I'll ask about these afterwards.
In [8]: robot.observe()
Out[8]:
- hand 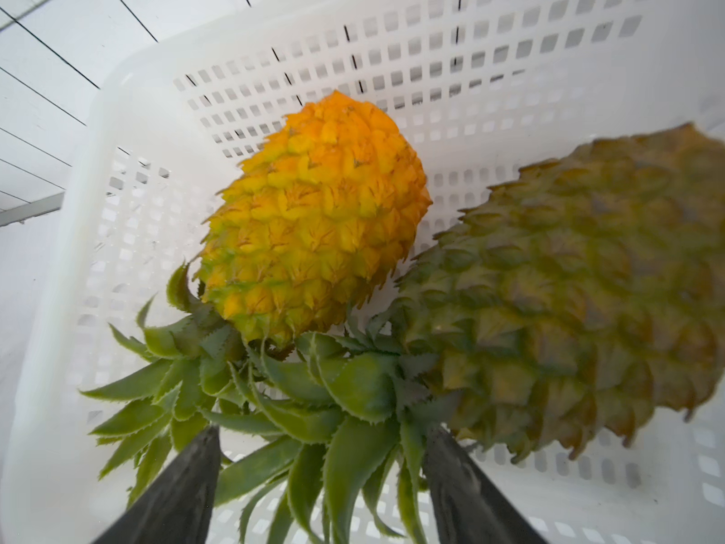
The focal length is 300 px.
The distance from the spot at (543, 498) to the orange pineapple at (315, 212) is 18.5 centimeters.
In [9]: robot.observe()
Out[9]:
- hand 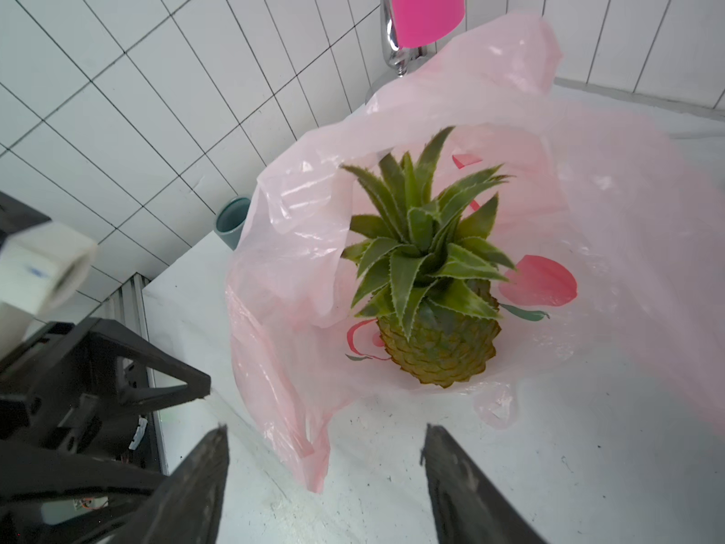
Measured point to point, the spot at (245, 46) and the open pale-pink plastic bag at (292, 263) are 46.2 centimeters apart.
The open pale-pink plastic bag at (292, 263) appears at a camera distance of 20.1 centimeters.
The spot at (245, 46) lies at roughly 47.9 centimeters from the camera.
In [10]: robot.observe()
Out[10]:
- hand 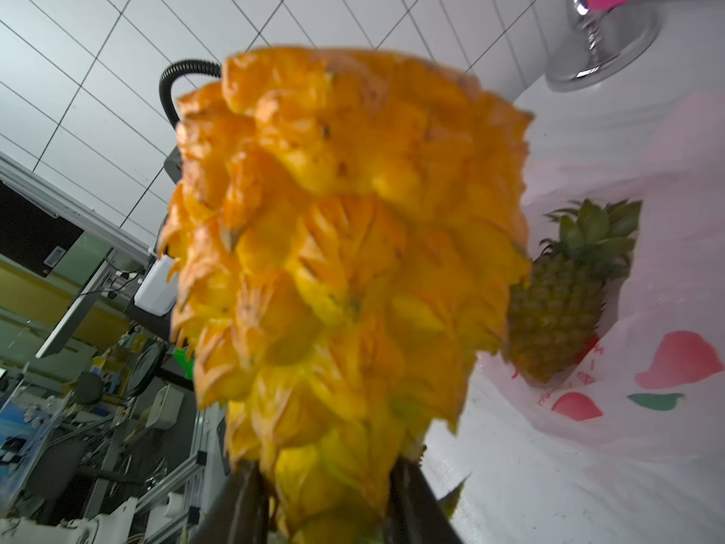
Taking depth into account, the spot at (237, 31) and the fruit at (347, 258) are 63.1 centimeters apart.
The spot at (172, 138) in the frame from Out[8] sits 22.6 centimeters from the camera.
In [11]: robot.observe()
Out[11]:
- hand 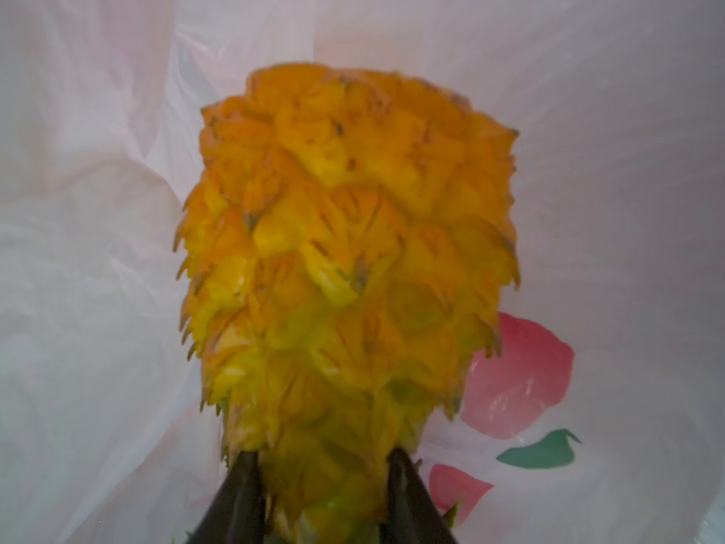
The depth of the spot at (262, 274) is 7.1 centimeters.
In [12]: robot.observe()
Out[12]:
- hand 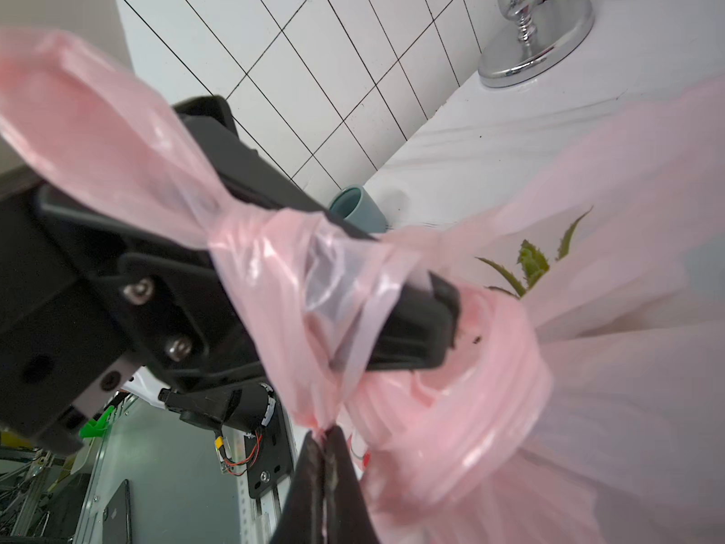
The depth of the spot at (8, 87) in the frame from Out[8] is 20.8 centimeters.
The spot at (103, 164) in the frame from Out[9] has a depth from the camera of 43.2 centimeters.
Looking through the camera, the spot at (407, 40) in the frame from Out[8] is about 17.5 centimeters away.
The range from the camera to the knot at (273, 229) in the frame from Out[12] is 5.9 centimeters.
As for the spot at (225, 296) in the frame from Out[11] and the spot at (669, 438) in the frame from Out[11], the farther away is the spot at (669, 438) in the frame from Out[11].
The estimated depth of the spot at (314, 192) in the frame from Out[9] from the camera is 18.0 centimeters.
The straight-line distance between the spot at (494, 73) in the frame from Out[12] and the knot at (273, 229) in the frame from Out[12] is 59.1 centimeters.
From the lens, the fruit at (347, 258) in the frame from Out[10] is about 5.8 centimeters away.
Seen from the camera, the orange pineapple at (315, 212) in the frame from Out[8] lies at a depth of 14.1 centimeters.
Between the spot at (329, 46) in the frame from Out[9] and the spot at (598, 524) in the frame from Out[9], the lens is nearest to the spot at (598, 524) in the frame from Out[9].
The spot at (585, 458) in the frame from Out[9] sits 25.8 centimeters from the camera.
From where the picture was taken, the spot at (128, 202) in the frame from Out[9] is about 47.9 centimeters away.
